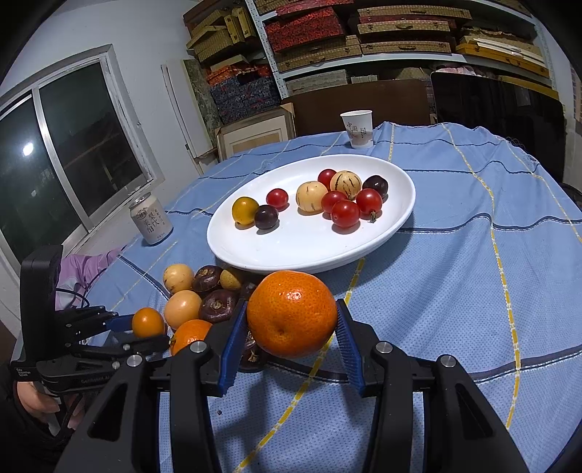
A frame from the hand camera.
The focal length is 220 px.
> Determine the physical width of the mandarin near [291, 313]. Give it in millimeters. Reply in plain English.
To grasp the mandarin near [291, 313], the gripper must open about 46 mm.
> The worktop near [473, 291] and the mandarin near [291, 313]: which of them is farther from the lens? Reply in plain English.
Out of the worktop near [473, 291] and the mandarin near [291, 313], the one further from the camera is the worktop.
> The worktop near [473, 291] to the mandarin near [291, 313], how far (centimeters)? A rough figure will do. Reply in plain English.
The direct distance between the worktop near [473, 291] and the mandarin near [291, 313] works out to 15 cm.
